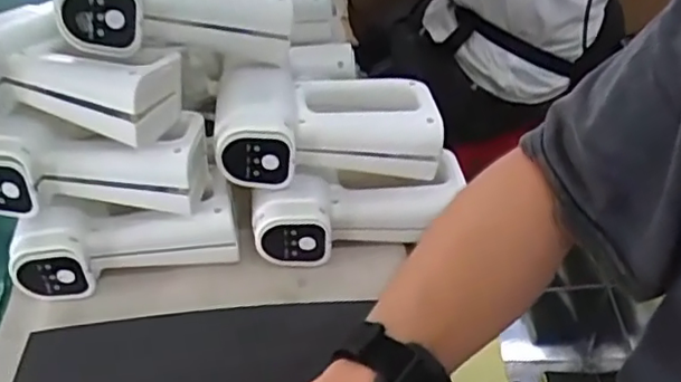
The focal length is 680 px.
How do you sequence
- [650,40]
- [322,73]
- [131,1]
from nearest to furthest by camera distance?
[650,40]
[131,1]
[322,73]

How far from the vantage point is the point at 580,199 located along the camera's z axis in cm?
39.5

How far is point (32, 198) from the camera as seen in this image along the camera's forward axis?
527mm

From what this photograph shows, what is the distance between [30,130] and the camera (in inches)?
20.66

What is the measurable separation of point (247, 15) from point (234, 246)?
7.44 inches

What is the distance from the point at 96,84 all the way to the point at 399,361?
0.303m

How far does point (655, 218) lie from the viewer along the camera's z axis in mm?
370

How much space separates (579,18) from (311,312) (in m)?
0.650

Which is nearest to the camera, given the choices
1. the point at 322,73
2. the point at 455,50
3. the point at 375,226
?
the point at 375,226

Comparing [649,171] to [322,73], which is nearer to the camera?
[649,171]

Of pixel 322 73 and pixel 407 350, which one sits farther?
pixel 322 73

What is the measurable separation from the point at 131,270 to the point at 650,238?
0.405m

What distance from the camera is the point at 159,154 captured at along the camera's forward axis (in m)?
0.518

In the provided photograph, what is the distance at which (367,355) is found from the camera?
1.144 feet

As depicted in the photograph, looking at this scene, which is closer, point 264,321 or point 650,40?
point 650,40

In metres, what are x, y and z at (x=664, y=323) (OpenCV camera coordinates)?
(0.209, 0.085, 0.433)

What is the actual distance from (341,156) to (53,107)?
226 millimetres

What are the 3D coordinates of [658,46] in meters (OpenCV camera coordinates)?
(0.160, -0.073, 0.344)

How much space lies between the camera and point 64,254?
0.527 m

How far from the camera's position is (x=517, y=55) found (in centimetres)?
99.5

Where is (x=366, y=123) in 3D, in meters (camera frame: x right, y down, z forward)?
(0.021, -0.055, 0.556)

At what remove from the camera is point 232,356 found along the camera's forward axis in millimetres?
487

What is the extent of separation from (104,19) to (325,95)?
19.0cm
